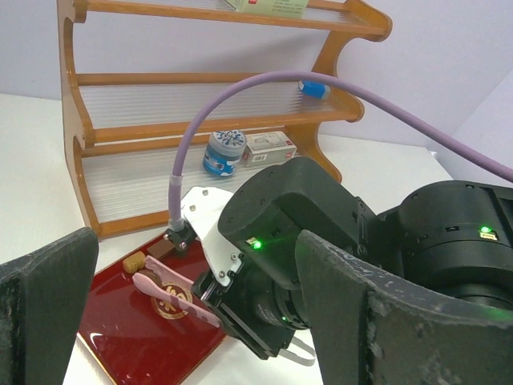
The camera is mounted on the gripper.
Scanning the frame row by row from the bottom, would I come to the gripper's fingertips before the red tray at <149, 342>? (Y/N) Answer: N
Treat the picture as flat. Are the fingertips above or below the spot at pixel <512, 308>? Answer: above
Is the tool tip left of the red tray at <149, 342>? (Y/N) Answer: N
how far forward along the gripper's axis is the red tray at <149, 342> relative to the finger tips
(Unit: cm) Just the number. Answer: 4.2
